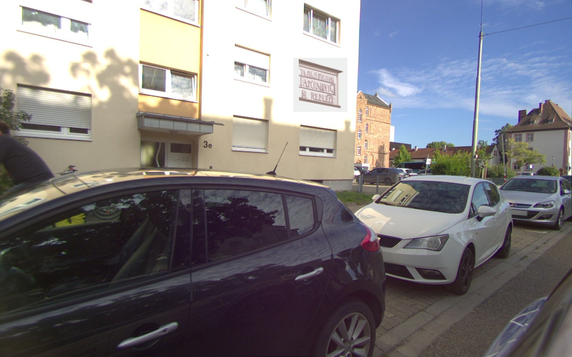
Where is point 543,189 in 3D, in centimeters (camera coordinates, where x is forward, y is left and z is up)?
(880, -777, -42)

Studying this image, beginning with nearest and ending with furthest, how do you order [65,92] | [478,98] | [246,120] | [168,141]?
[65,92] → [168,141] → [246,120] → [478,98]

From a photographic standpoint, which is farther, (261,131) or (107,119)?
(261,131)

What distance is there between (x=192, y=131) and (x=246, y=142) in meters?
2.77

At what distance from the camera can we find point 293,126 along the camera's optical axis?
44.7 ft

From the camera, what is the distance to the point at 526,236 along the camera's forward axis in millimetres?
7168

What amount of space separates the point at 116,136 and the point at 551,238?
12265 mm

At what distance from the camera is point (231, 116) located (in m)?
11.8

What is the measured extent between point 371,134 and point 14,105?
233 ft

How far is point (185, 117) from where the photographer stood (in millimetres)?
11048

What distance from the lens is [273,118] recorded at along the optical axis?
13.0m

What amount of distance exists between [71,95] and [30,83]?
94 centimetres

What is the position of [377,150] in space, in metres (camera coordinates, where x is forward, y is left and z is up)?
(73.79, -23.78, 5.87)

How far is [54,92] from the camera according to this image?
8632 mm

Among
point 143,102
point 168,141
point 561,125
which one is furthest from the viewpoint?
point 561,125

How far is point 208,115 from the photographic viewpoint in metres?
11.3

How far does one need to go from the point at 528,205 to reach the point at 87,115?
13.2m

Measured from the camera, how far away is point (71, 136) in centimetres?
893

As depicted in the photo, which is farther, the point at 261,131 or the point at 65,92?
the point at 261,131

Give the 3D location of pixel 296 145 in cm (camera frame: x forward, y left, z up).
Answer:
(1376, -67, 133)

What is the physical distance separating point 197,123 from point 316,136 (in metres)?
6.60

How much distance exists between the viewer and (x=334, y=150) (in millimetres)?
15468

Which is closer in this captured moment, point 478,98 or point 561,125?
point 478,98
